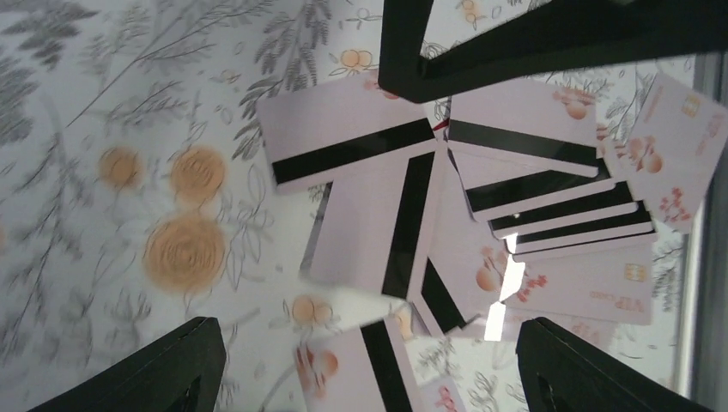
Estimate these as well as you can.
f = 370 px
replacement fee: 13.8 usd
In the approach direction, what's the distance between the fingertips and the credit cards at (360, 215)? Measure in m. Return JSON.
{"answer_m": 0.096}

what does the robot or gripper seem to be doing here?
picking up or sorting items from a table

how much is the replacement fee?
the replacement fee is 13.8 usd.

How much lateral travel brings the tool tip in line with the credit cards at (360, 215)? Measure in m. Return JSON. Count right as positive.
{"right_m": -0.005}

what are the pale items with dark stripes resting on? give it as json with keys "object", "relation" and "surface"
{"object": "cards", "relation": "on", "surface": "patterned tablecloth"}

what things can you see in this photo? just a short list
bank-style cards, patterned tablecloth, black gripper parts

